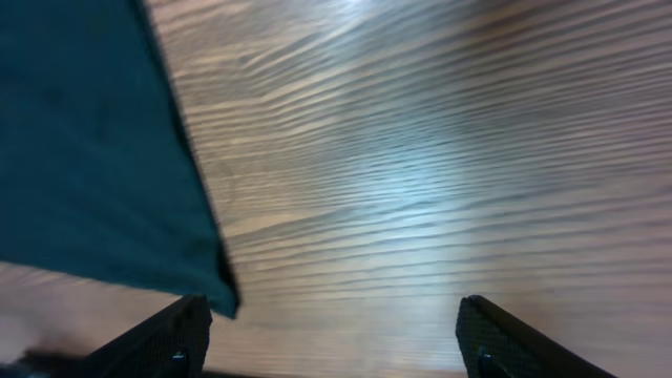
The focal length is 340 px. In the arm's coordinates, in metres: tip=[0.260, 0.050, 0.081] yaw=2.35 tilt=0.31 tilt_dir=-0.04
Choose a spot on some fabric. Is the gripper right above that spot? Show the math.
Fabric: at (108, 219)
Where the gripper would land: (377, 151)
Offset right in the picture ≈ -0.197 m
Offset up in the picture ≈ -0.089 m
Picture right, in the arm's axes = (cos(yaw), sin(yaw)) = (cos(2.35), sin(2.35)) = (-0.703, 0.711)
Picture up, in the arm's axes = (-sin(yaw), cos(yaw)) = (-0.711, -0.703)
Move = offset right * picture right + offset up * picture up = -0.197 * (-0.703, 0.711) + (-0.089) * (-0.711, -0.703) = (0.202, -0.077) m
New position = tip + move = (0.260, 0.050) + (0.202, -0.077) = (0.462, -0.027) m
Distance to move = sqrt(0.202^2 + (-0.077)^2) = 0.216 m
Lined up (within 0.02 m)? 0.216 >= 0.02, so no
